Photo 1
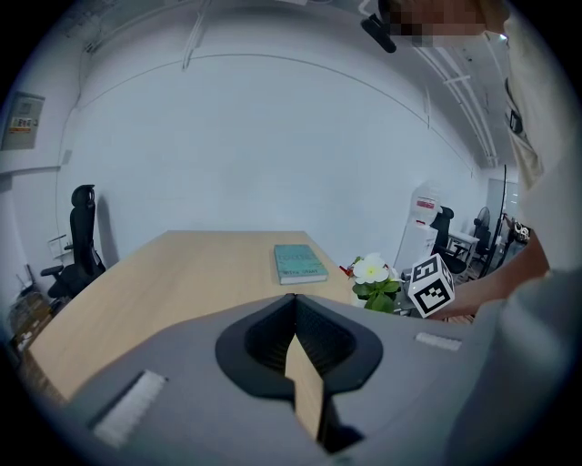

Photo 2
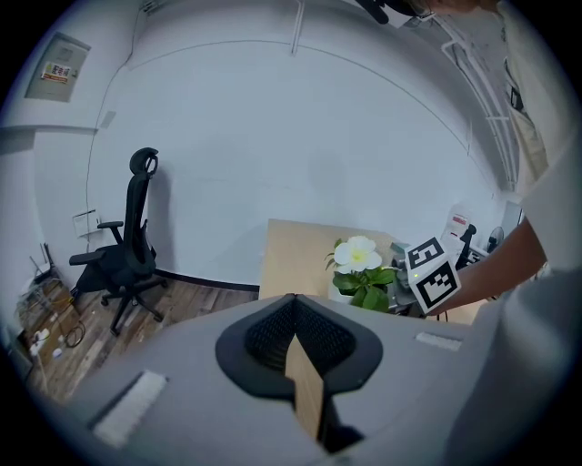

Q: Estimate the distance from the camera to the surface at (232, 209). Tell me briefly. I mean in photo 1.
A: The surface at (232, 209) lies at roughly 884mm from the camera.
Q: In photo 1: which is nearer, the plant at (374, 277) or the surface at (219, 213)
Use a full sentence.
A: From the camera's viewpoint, the closer of the plant at (374, 277) and the surface at (219, 213) is the plant at (374, 277).
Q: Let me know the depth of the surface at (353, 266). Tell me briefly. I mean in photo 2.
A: The surface at (353, 266) lies at roughly 182mm from the camera.
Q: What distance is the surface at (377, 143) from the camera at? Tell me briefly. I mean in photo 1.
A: The camera is separated from the surface at (377, 143) by 933mm.
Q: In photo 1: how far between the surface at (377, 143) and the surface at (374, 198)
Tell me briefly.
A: The surface at (377, 143) and the surface at (374, 198) are 472mm apart.
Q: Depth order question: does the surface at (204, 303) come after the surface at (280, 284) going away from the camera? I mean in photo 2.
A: Yes
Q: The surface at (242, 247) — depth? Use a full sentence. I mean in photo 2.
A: The camera sees the surface at (242, 247) at a depth of 1039mm.
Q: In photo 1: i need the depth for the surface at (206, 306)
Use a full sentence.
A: The camera sees the surface at (206, 306) at a depth of 301mm.
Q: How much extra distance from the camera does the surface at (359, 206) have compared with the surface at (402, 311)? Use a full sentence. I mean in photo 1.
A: Compared with the surface at (402, 311), the surface at (359, 206) is farther from the lens by 877mm.
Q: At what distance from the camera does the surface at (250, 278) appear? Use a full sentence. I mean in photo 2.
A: The image puts the surface at (250, 278) at a depth of 1155mm.
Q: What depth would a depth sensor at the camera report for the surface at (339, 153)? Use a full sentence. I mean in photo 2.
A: Looking through the camera, the surface at (339, 153) is about 870mm away.
